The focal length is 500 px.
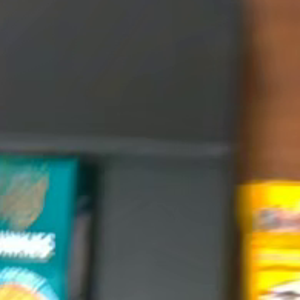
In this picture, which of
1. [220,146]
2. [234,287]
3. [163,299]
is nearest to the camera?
[220,146]

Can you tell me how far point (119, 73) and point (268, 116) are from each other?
0.401 ft

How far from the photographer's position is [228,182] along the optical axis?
331 millimetres

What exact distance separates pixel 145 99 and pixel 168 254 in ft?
0.420

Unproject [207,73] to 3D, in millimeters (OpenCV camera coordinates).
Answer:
(42, -55, 357)

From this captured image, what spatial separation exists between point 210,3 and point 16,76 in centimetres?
15.4

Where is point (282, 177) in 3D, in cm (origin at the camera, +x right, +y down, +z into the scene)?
(10.6, 2.2, 38.9)

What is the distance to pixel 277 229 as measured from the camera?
37.0 cm

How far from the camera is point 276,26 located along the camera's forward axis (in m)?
0.404

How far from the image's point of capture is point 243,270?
37.3 cm

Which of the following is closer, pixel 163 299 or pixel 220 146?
pixel 220 146

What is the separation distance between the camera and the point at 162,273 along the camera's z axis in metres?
0.398

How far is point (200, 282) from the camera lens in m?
0.392

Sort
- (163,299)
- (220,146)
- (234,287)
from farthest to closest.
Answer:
(163,299) > (234,287) > (220,146)

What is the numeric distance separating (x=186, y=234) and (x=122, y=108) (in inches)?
4.57

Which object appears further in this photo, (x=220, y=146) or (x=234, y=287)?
(x=234, y=287)

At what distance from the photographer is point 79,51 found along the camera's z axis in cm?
38.7

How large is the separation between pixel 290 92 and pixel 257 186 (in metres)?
0.081

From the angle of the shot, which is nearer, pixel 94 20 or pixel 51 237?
pixel 51 237

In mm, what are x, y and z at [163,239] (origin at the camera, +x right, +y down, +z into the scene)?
(12, 71, 401)

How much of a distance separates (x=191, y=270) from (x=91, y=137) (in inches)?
5.31

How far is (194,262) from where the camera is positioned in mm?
394

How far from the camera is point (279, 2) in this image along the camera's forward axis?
0.406 metres
